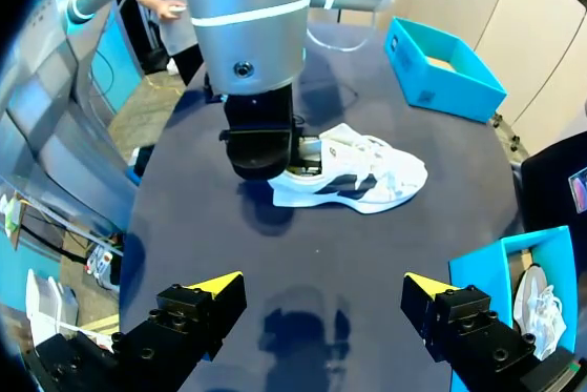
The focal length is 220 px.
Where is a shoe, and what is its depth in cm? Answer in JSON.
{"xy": [348, 168], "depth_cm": 31.7}
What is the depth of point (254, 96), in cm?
18.7
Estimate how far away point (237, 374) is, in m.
0.245
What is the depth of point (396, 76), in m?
0.593
